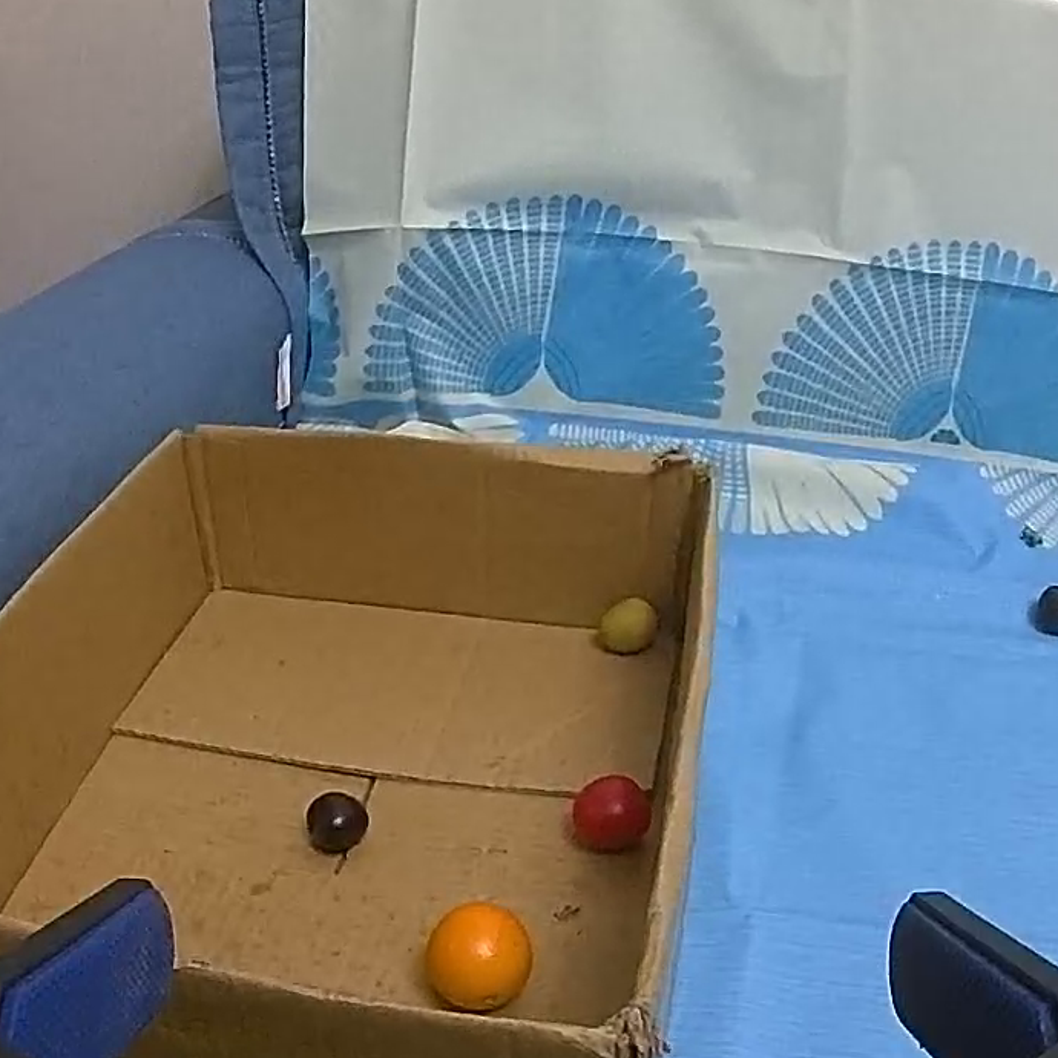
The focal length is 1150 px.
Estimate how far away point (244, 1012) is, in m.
0.296
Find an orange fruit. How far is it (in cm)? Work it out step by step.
Position in the image: (480, 956)
Endpoints: (425, 956), (532, 956)
Size in pixels = 532 - 425 = 107 px
Actual size ~ 3.8 cm
Depth = focal length * actual size / size in pixels = 1150 * 3.8 / 107 = 40.8 cm
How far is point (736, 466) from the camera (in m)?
0.784
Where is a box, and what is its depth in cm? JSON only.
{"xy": [276, 617], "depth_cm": 61.2}
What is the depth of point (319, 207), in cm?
80.7
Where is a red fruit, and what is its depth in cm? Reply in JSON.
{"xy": [607, 818], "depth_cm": 46.4}
